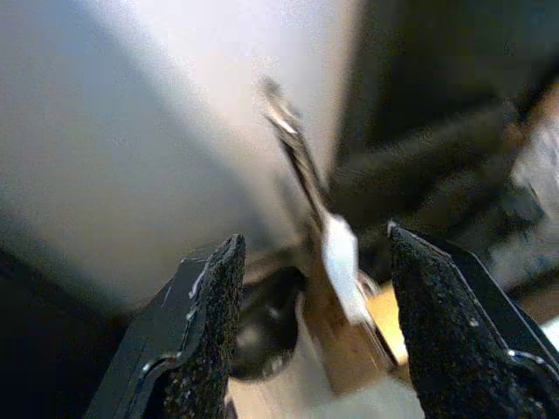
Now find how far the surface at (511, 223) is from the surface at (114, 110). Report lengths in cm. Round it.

50 cm

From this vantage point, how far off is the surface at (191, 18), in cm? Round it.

34 cm

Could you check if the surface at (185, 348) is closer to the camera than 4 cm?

No

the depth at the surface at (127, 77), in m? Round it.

0.36 m

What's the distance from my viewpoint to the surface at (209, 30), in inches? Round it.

14 in

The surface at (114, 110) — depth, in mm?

383 mm

